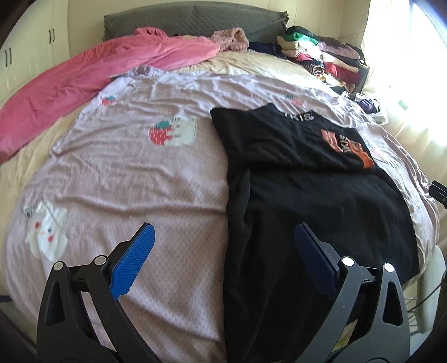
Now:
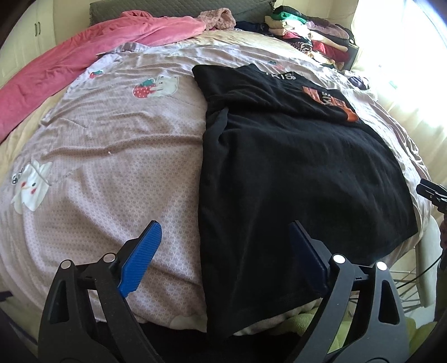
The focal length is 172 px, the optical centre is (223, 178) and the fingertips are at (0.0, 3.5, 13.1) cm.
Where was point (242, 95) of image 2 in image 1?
[264, 154]
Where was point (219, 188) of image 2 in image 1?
[242, 269]
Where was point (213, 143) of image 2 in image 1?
[238, 225]
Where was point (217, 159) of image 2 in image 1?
[242, 242]
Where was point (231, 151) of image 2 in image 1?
[254, 230]
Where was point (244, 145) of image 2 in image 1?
[267, 224]
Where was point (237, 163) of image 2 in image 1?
[259, 243]
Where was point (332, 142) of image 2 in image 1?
[347, 203]
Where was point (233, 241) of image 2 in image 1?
[252, 311]
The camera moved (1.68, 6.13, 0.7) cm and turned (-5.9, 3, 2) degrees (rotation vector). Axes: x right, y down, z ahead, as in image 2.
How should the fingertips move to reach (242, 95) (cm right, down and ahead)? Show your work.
Same point in image 1: (264, 154)
Lens distortion: too large to triangulate
Depth by eye ~ 23.4 cm
Right of the camera ~ 2.9 cm
Down from the camera ~ -12.3 cm
From the fingertips = (right, down, depth) - fingertips = (2.9, -12.3, 23.4) - (0.0, 3.5, 13.1) = (2.9, -15.8, 10.3) cm
Between the fingers? no
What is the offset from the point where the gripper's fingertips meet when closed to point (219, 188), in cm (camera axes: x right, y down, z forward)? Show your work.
Same point in image 1: (242, 269)
Lens distortion: too large to triangulate
Depth by eye ~ 14.8 cm
Right of the camera = (x - centre x) * depth / focal length = (219 - 223) * 14.8 / 172 = -0.3 cm
Down from the camera = (y - centre y) * depth / focal length = (188 - 178) * 14.8 / 172 = 0.9 cm
From the fingertips = (right, down, depth) - fingertips = (-0.3, 0.9, 14.8) - (0.0, 3.5, 13.1) = (-0.3, -2.6, 1.7) cm
Between the fingers? no
